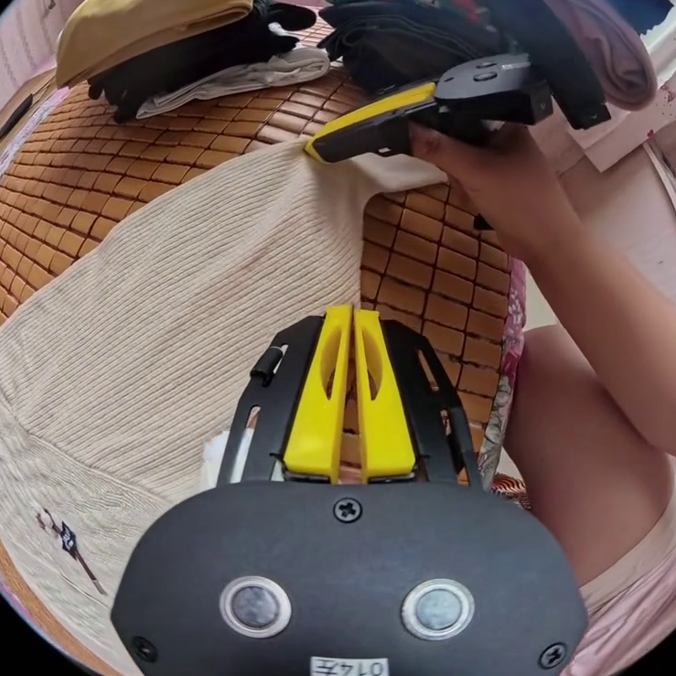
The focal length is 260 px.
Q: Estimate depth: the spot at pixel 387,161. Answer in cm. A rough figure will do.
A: 21 cm, roughly.
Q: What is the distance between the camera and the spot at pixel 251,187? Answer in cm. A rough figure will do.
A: Maybe 19 cm.
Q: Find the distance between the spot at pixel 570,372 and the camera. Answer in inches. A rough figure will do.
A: Approximately 8 in.
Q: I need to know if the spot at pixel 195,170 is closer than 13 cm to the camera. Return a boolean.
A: False
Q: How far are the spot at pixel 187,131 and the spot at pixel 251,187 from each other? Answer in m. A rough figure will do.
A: It's about 0.14 m.
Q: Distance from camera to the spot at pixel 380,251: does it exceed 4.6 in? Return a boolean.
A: True
